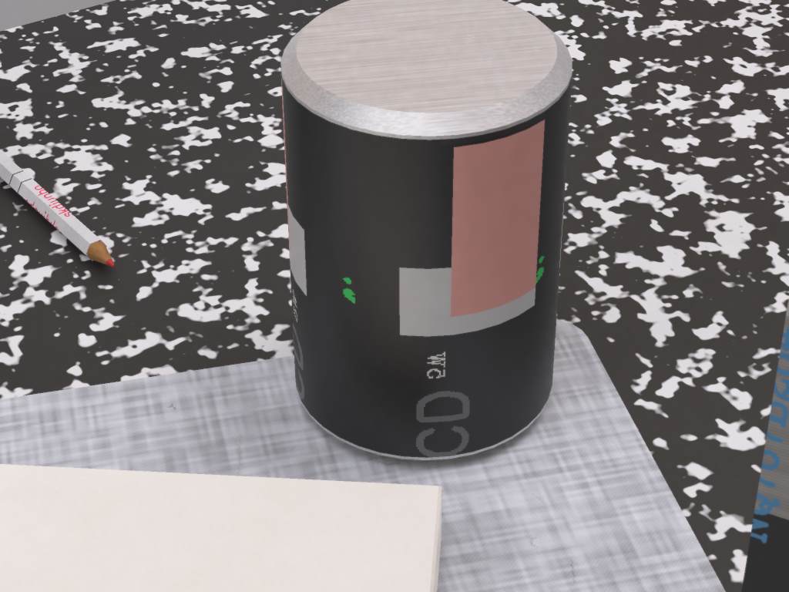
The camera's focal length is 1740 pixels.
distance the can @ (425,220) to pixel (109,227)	18.1 centimeters.
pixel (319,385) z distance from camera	47.6 centimeters.
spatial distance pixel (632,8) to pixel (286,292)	23.4 centimeters.
